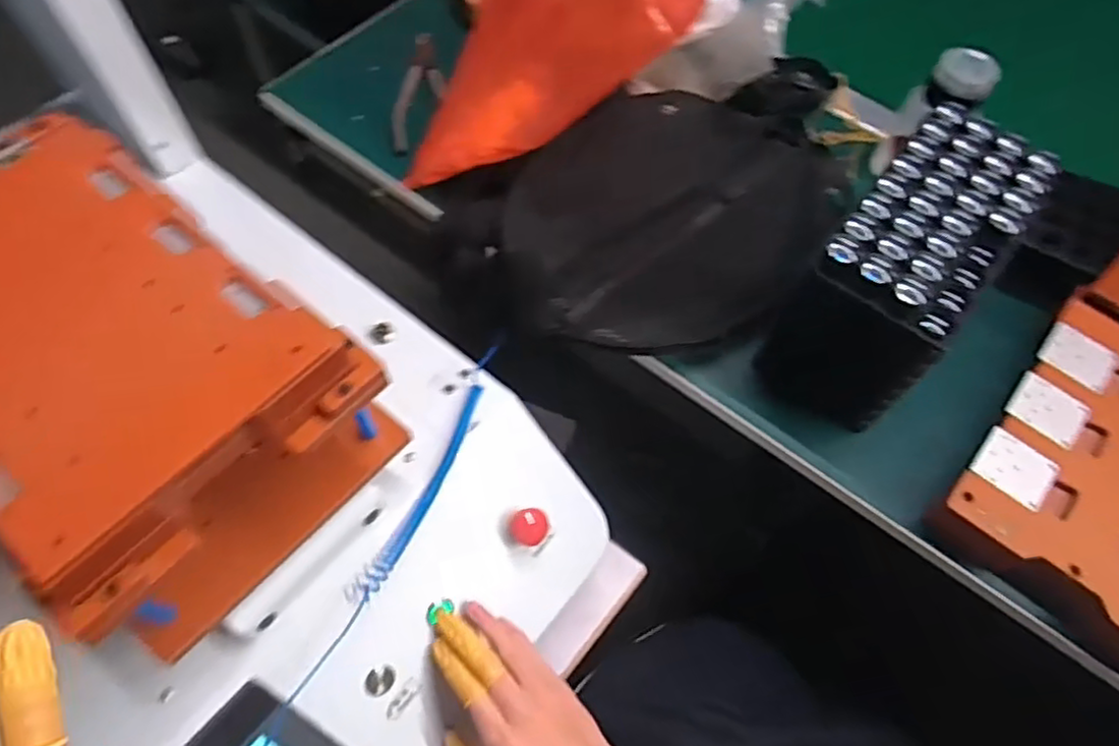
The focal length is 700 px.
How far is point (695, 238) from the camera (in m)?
0.544
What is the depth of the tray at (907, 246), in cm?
50.4
